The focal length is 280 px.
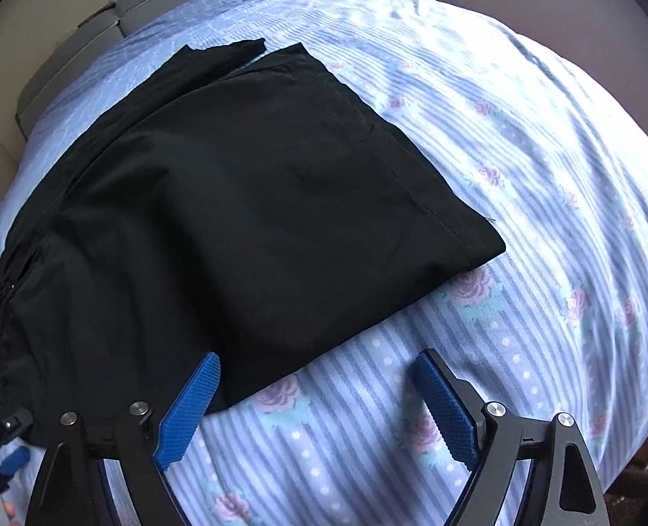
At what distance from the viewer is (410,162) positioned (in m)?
0.144

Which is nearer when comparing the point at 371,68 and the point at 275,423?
the point at 275,423

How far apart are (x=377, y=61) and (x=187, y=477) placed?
33.7 centimetres

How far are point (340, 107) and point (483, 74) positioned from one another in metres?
0.145

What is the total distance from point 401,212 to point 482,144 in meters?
0.081

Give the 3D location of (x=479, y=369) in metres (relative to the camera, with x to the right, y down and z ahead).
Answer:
(0.067, 0.045, 0.099)

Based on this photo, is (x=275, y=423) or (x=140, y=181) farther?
(x=140, y=181)

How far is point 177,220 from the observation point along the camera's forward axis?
14.6 cm

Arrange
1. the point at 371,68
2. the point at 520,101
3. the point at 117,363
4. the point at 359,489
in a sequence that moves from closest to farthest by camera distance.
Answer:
the point at 359,489, the point at 117,363, the point at 520,101, the point at 371,68

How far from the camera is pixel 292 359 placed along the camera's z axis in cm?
10.9

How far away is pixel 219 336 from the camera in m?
0.120

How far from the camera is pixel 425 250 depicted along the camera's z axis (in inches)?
4.61

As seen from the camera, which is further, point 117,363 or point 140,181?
point 140,181

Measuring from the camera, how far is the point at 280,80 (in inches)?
7.80

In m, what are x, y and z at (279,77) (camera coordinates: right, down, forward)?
(-0.038, -0.162, 0.200)

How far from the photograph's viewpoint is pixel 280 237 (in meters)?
0.134

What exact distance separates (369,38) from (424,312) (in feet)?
0.942

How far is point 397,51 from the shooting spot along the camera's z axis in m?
0.208

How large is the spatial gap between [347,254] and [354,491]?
4.23 inches

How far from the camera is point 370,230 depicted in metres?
0.128

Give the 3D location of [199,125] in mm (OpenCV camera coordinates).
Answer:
(-98, -110, 185)

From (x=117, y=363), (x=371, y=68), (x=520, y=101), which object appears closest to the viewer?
(x=117, y=363)

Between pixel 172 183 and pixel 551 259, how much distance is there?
0.739 feet
